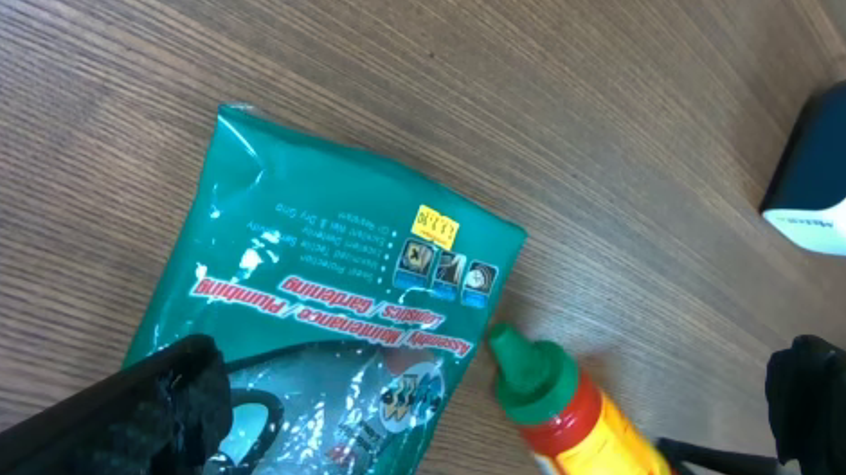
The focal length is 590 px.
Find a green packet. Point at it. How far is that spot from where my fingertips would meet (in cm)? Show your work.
Where the fingertips would meet: pixel (502, 366), depth ≈ 9.5 cm
Green packet: pixel (339, 267), depth ≈ 21.7 cm
Ahead = object depth - fingertip depth = 21.7 - 9.5 = 12.2 cm
Right of the fingertips ≈ -6.2 cm
Down from the fingertips ≈ 0.6 cm
Straight-line distance = √(ahead² + right² + down²) = √(12.2² + (-6.2)² + 0.6²) = 13.7 cm
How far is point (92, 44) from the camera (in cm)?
17.9
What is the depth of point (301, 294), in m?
0.21
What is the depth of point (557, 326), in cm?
31.2
